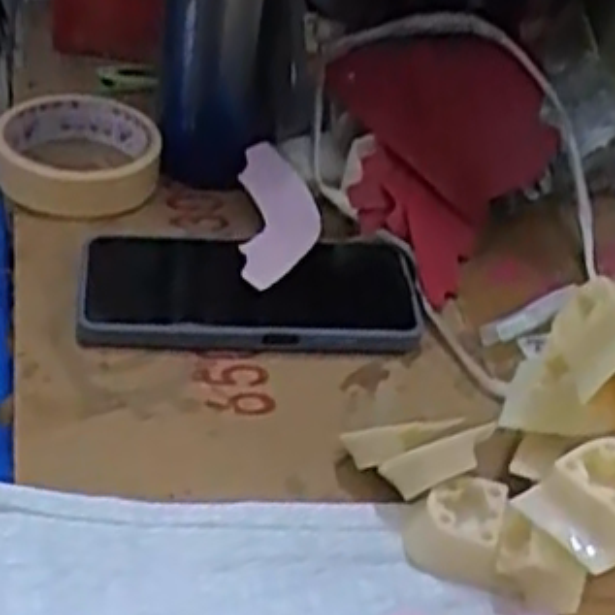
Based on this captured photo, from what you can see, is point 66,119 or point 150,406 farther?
point 66,119

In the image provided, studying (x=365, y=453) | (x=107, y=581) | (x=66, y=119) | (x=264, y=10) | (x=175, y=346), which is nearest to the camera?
(x=107, y=581)

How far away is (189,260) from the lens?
594 millimetres

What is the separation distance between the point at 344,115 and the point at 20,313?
0.209 m

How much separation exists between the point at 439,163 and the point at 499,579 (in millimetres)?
250

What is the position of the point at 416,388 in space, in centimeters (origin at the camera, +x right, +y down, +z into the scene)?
(5.0, 3.8, 53.8)

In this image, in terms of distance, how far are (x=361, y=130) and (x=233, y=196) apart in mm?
86

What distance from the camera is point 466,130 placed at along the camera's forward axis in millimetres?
615

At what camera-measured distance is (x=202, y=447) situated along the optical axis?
49.9cm

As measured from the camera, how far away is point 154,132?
0.643 metres

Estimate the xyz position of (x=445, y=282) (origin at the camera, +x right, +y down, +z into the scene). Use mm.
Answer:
(68, -12, 588)

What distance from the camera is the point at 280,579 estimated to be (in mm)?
434

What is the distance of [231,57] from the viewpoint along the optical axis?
0.621 meters

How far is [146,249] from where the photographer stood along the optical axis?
59.2 centimetres

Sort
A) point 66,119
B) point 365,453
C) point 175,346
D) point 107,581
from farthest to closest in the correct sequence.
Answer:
1. point 66,119
2. point 175,346
3. point 365,453
4. point 107,581

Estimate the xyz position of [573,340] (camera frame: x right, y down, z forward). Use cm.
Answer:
(9.9, 1.3, 44.4)

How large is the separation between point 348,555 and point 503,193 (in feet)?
0.827

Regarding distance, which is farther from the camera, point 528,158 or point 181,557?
point 528,158

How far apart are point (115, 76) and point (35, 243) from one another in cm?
17.8

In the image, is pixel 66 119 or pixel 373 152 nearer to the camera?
pixel 373 152

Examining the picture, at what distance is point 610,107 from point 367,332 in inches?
8.53

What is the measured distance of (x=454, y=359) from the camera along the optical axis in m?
0.557

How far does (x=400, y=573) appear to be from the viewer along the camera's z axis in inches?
17.49
